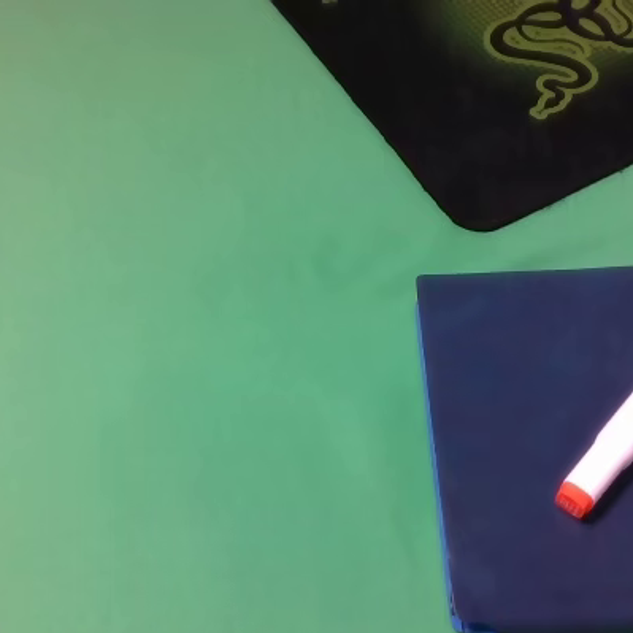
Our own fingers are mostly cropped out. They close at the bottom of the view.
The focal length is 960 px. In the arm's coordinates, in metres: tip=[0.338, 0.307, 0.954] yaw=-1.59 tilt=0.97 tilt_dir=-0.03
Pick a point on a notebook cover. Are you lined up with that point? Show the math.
Notebook cover: at (533, 356)
Where the gripper would land, going straight down: below the image
Offset right in the image ≈ 0.080 m
Offset up in the image ≈ 0.187 m
Image right, in the arm's axes = (cos(yaw), sin(yaw)) = (cos(-1.59), sin(-1.59)) = (-0.019, -1.000)
Image up, in the arm's axes = (-sin(yaw), cos(yaw)) = (1.000, -0.019)
Move = offset right · image right + offset up · image up = 0.080 · (-0.019, -1.000) + 0.187 · (1.000, -0.019) = (0.185, -0.084) m
Goal = tip + move = (0.338, 0.307) + (0.185, -0.084) = (0.523, 0.223) m
Distance to move = √(0.185² + (-0.084)²) = 0.203 m
Lined up (within 0.02 m)? 0.203 ≥ 0.02, so no
